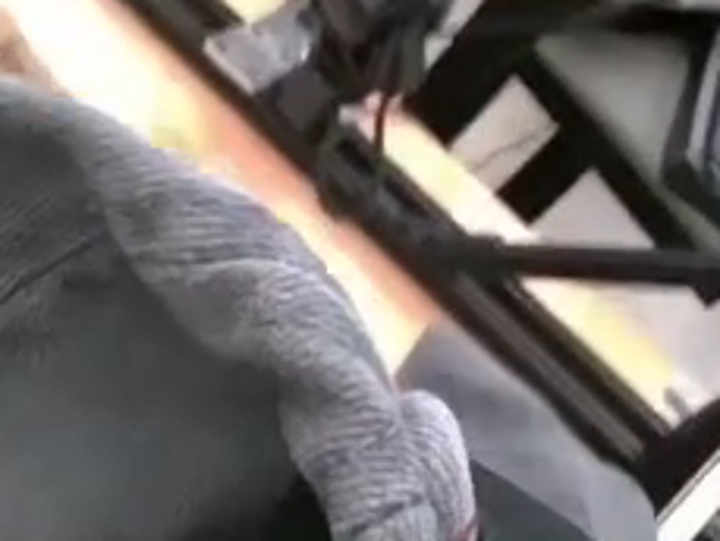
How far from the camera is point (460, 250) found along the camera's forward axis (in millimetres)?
716

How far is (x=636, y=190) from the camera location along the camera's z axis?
964mm

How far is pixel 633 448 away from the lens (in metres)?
0.753

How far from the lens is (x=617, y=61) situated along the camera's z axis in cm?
107.9

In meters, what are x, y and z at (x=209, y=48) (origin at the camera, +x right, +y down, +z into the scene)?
(-0.111, -0.160, 0.736)

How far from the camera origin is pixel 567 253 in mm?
695

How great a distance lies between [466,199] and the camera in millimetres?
837

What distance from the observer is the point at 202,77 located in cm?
73.7

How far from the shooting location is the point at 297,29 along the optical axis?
2.657ft

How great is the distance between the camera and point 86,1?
2.332 feet
